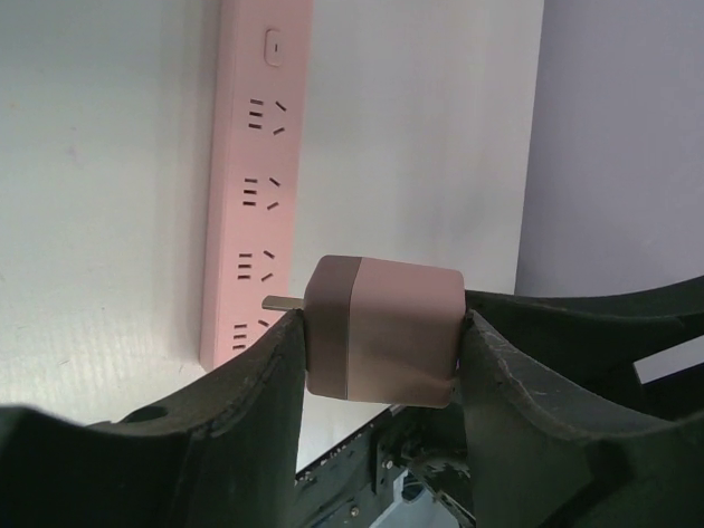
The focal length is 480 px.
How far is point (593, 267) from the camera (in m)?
0.703
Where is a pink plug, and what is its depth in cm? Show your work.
Pixel: (384, 307)
Edges: (351, 400), (371, 260)
Size in the image = sqrt((371 - 351)^2 + (400 - 260)^2) = 141 px
Actual size ≈ 4.1 cm
Distance from the camera = focal length * actual size / size in the image = 480 * 4.1 / 141 = 14.0 cm
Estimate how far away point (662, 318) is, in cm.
18.4
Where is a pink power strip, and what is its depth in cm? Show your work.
Pixel: (266, 17)
Edges: (211, 177), (295, 183)
Size in the image = sqrt((295 - 211)^2 + (183 - 177)^2) = 84 px
Actual size ≈ 4.6 cm
Distance from the camera = focal length * actual size / size in the image = 480 * 4.6 / 84 = 26.3 cm
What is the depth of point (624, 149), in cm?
64.3
